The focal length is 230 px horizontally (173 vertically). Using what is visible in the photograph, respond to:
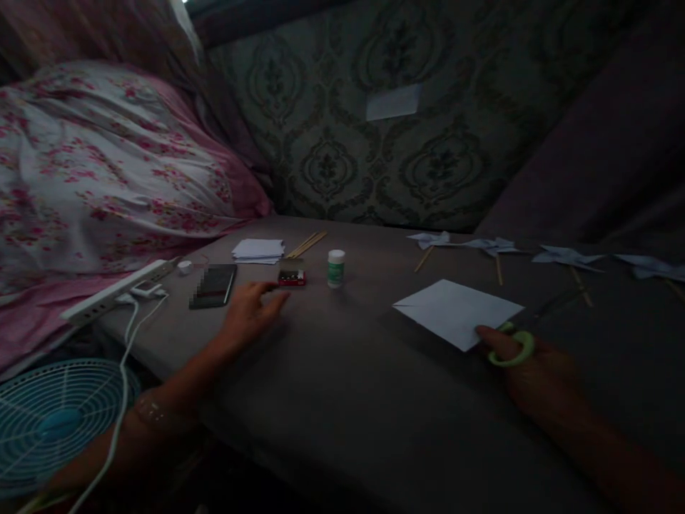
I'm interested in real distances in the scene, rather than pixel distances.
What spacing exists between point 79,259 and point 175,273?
0.715 ft

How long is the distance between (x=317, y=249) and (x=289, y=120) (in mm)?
599

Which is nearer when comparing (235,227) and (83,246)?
(83,246)

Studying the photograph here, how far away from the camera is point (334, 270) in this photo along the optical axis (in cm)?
42.2

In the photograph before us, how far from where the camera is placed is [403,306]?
343 mm

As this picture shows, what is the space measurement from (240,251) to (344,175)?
52.4cm

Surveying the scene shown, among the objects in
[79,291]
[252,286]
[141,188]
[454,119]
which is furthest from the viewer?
[454,119]

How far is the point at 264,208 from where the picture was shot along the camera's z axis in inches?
33.16

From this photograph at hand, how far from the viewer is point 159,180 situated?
1.716ft

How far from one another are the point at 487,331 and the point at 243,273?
0.429 meters

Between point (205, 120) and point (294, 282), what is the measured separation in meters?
0.769

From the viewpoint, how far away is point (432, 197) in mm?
809

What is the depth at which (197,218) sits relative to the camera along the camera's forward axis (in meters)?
0.580

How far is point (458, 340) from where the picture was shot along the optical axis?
0.300 meters

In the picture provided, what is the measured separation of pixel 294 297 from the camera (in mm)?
422

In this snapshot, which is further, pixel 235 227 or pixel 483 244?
pixel 235 227

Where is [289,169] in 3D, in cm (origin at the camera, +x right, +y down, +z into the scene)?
(-20.4, -44.8, 87.0)

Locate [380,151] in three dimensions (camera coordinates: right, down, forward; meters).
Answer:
(0.109, -0.426, 0.757)

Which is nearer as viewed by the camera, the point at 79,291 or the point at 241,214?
the point at 79,291

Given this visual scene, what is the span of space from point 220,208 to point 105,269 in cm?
36.7

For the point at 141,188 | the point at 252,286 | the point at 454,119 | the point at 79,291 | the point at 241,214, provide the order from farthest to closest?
the point at 241,214 > the point at 454,119 > the point at 141,188 > the point at 79,291 > the point at 252,286

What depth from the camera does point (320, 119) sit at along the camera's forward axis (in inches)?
28.87

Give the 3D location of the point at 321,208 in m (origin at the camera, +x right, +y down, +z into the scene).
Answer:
(-0.087, -0.264, 0.942)
